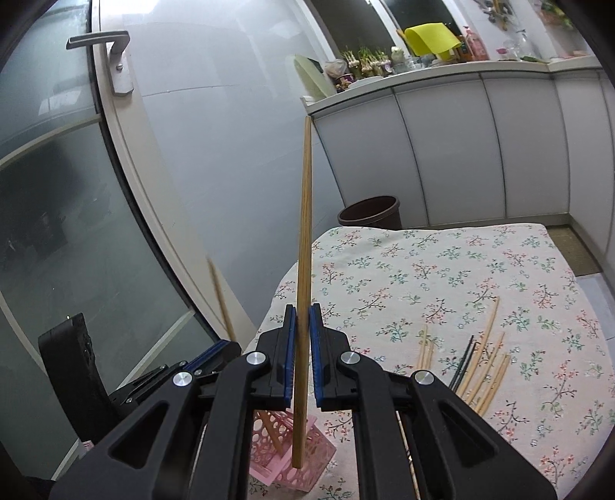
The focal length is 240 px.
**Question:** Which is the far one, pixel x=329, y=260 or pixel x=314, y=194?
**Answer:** Pixel x=314, y=194

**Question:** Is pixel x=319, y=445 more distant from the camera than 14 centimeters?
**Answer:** Yes

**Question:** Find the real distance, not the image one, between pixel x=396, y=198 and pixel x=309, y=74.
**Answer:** 75.6 centimeters

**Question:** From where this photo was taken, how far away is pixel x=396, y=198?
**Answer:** 86.0 centimeters

